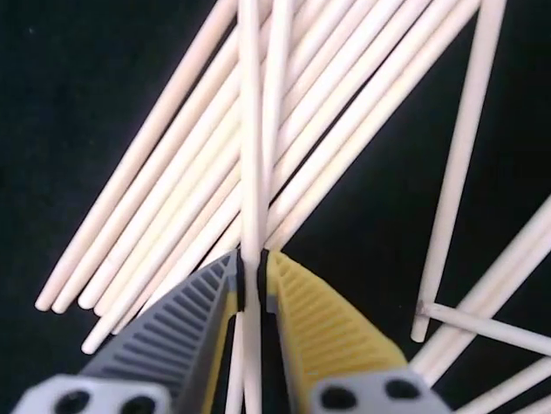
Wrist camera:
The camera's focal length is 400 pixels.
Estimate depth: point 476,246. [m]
0.131 metres
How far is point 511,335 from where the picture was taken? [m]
0.130 metres
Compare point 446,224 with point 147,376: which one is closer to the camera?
Point 147,376
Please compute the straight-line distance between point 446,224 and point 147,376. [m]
0.097 metres
